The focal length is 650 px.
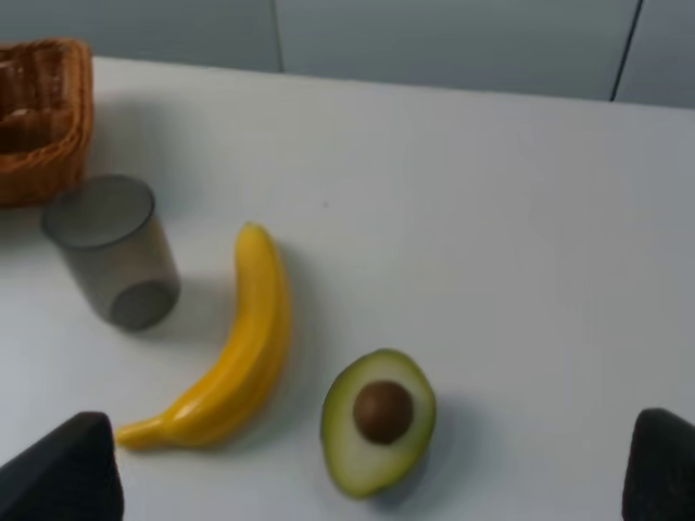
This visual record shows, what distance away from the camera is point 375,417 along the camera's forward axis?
37.2 centimetres

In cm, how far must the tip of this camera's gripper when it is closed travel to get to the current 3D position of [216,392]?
29.4

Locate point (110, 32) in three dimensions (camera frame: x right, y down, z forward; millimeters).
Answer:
(-290, -289, 819)

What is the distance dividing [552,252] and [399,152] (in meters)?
0.17

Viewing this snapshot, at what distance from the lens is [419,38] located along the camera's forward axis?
74.2 centimetres

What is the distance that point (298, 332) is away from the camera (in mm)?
464

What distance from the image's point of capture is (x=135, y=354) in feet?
1.49

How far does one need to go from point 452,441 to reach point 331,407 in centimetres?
8.1

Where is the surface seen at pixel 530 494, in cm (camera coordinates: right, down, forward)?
(10.8, 13.3, 38.4)

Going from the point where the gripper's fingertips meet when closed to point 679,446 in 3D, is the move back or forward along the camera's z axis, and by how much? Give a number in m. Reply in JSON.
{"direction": "back", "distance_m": 0.020}

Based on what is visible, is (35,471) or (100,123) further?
(100,123)

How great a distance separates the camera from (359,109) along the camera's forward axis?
0.64m

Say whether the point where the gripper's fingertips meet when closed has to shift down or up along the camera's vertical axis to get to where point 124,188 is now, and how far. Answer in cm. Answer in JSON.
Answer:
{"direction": "up", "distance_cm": 8.1}

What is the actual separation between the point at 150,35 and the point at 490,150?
0.46 m

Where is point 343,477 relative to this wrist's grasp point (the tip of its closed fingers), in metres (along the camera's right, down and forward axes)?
(-0.005, 0.087, 0.245)

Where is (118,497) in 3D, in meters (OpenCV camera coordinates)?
(-0.042, 0.043, 0.123)

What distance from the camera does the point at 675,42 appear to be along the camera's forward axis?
0.68m

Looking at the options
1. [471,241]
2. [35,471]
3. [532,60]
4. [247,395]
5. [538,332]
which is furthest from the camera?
[532,60]

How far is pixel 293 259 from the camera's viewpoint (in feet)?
1.68

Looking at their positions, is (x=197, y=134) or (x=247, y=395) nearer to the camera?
(x=247, y=395)

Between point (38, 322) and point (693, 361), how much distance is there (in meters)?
0.46

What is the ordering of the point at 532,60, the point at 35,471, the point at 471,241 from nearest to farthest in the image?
the point at 35,471 < the point at 471,241 < the point at 532,60

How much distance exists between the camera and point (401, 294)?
486 mm

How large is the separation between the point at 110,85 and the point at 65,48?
8.6 cm

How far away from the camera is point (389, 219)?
0.54 m

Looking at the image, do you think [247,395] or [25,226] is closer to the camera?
[247,395]

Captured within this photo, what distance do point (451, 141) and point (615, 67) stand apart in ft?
0.81
